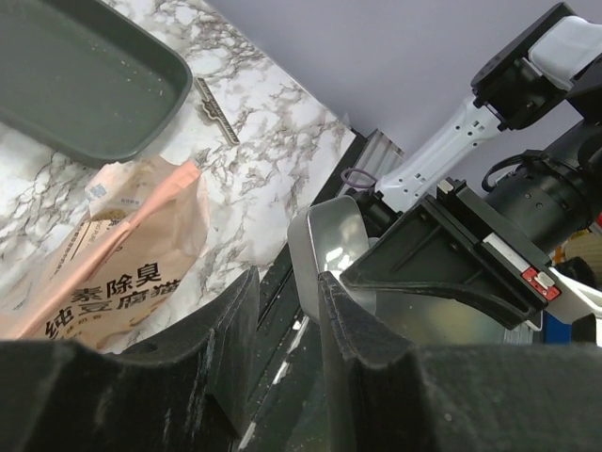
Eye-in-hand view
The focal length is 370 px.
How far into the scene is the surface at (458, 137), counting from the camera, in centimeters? around 51.2 cm
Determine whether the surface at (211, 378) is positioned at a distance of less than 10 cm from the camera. yep
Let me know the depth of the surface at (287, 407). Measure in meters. around 0.543 m
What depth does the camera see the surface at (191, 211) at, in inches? around 13.5 in
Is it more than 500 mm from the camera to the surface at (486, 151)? yep
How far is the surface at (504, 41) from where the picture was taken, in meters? around 0.655 m
